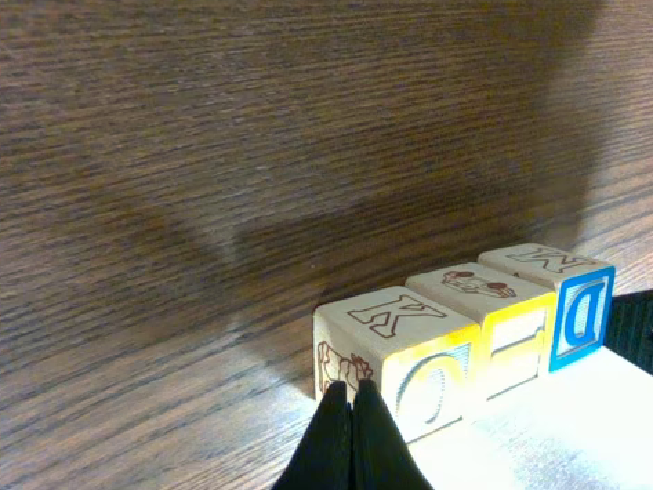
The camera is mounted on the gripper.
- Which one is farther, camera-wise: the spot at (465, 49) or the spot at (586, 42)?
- The spot at (586, 42)
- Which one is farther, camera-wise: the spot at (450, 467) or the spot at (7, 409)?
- The spot at (450, 467)
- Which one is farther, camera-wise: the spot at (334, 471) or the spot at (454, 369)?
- The spot at (454, 369)
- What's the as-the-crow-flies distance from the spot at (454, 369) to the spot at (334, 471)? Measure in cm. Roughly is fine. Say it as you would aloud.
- Five centimetres
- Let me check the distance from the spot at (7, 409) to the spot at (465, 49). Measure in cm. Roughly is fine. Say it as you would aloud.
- Fourteen centimetres
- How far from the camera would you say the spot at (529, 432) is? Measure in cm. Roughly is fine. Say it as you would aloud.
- Nineteen centimetres
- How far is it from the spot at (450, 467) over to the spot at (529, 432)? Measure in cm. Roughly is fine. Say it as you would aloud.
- Five centimetres
